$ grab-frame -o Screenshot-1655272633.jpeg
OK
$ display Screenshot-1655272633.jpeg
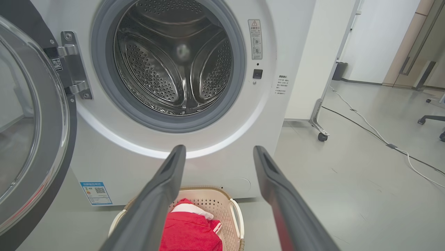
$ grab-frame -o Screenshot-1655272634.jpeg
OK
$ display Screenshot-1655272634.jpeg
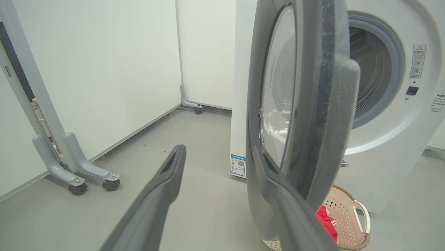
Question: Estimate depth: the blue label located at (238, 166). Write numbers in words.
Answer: seventy-one centimetres

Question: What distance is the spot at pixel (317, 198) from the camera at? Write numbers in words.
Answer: twelve centimetres

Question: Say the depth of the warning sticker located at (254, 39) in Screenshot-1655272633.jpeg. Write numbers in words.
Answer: thirty-six centimetres

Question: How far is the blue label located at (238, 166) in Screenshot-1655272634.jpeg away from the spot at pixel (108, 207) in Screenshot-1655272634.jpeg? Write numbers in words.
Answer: fifty-one centimetres

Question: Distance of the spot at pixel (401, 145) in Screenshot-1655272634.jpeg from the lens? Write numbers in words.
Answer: forty-six centimetres

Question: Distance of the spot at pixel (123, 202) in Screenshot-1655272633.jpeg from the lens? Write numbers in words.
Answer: fifty-three centimetres

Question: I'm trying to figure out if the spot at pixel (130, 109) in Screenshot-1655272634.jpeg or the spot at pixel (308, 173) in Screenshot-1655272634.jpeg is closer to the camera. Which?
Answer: the spot at pixel (308, 173) in Screenshot-1655272634.jpeg

